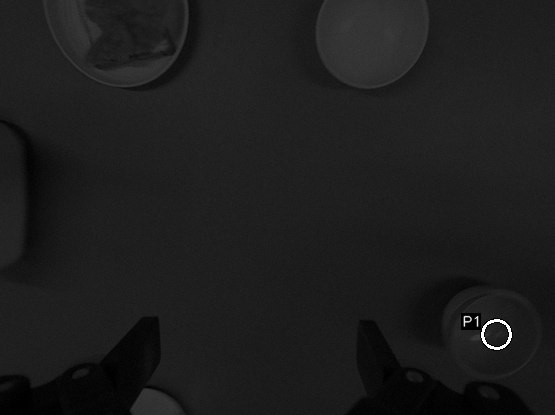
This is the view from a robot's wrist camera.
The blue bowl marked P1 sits 534 millimeters from the camera.
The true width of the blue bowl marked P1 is 136 millimeters.
